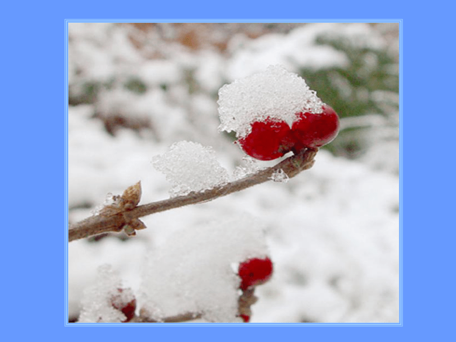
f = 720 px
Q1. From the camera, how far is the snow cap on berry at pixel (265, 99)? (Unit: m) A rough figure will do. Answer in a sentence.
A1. Along the camera's viewing axis, the snow cap on berry at pixel (265, 99) is 0.11 meters out.

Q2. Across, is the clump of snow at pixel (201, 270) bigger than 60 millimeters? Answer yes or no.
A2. No

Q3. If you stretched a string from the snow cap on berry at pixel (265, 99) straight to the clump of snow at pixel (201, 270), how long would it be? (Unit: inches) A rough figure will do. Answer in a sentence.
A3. Measured point to point, the snow cap on berry at pixel (265, 99) and the clump of snow at pixel (201, 270) are 2 inches apart.

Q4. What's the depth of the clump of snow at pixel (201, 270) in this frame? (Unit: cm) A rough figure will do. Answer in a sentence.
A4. From the viewpoint of this photo, the clump of snow at pixel (201, 270) is 14 centimeters away.

